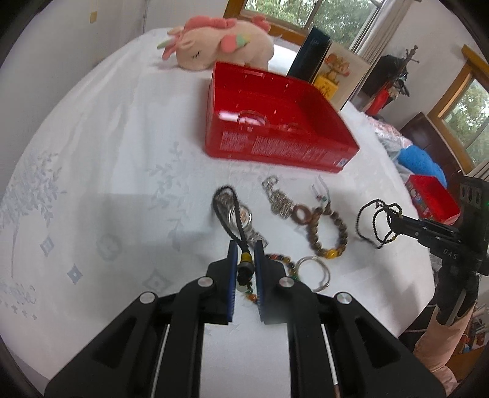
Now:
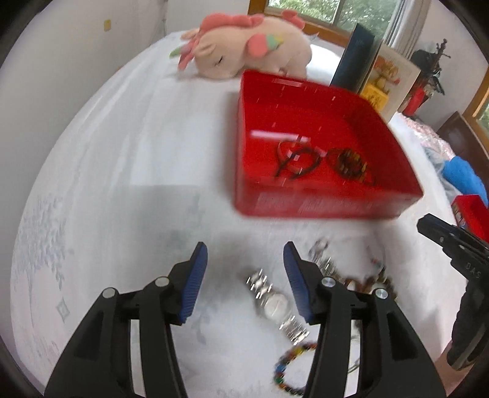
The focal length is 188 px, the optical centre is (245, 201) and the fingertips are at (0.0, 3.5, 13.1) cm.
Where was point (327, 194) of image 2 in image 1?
[275, 135]
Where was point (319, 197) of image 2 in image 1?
[268, 137]
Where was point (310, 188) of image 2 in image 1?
[259, 129]
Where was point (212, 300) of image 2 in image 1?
[186, 211]
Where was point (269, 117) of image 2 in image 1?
[233, 99]
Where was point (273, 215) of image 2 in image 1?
[233, 157]
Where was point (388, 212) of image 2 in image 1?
[330, 162]
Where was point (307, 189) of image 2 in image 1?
[258, 130]
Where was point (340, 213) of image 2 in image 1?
[286, 158]
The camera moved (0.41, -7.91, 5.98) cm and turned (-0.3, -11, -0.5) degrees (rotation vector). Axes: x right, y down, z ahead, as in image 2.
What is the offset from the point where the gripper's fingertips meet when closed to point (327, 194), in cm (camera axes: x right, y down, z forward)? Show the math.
Same point in image 1: (275, 135)
Lens distortion: too large to triangulate
Estimated depth ~ 15.7 cm
Right of the camera ~ 7.4 cm
Down from the camera ~ -0.6 cm
From the fingertips = (right, down, depth) - fingertips = (7.4, -0.6, 15.7) - (0.0, 3.5, 13.1) = (7.4, -4.1, 2.6) cm
Between the fingers? no
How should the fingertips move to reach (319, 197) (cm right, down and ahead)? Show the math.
Same point in image 1: (268, 137)
Lens distortion: too large to triangulate
Estimated depth ~ 16.3 cm
Right of the camera ~ 6.8 cm
Down from the camera ~ -0.3 cm
From the fingertips = (right, down, depth) - fingertips = (6.8, -0.3, 16.3) - (0.0, 3.5, 13.1) = (6.8, -3.8, 3.2) cm
Between the fingers? no
